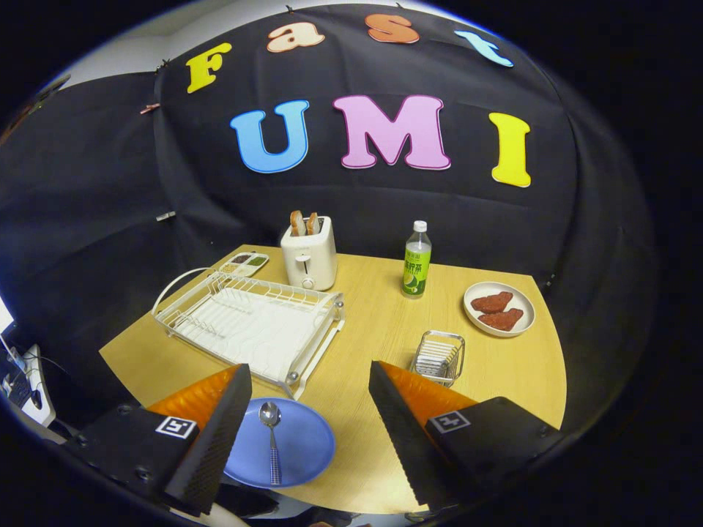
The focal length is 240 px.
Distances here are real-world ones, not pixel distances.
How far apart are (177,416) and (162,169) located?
1.228 metres

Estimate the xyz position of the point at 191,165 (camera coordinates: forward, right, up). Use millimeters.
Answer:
(798, -677, 517)

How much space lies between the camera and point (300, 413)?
11.96 inches

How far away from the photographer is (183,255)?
3.222 ft

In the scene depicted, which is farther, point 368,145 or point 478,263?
point 478,263

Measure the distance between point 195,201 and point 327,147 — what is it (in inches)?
26.83

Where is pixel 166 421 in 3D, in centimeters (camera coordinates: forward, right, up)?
(4.9, -6.6, -6.9)

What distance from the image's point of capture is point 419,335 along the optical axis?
482 mm

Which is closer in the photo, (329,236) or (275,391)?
(275,391)

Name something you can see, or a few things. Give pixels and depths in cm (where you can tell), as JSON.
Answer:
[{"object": "divided tray", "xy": [242, 264], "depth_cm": 75.8}, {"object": "small wire basket", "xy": [439, 357]}, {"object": "metal spoon", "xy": [271, 438], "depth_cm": 25.7}, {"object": "white toaster", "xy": [308, 256], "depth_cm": 56.5}, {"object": "green-labelled bottle", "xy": [416, 260], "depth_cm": 53.4}, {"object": "white wire dish rack", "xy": [250, 322]}]

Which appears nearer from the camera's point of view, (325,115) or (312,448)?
(312,448)

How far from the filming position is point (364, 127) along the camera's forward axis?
0.629 meters

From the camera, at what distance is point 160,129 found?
683 mm

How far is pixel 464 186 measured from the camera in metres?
0.668

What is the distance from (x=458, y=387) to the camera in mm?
351

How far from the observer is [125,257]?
0.693 m

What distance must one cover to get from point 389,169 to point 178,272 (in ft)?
3.563

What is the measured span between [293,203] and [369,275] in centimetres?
41.2
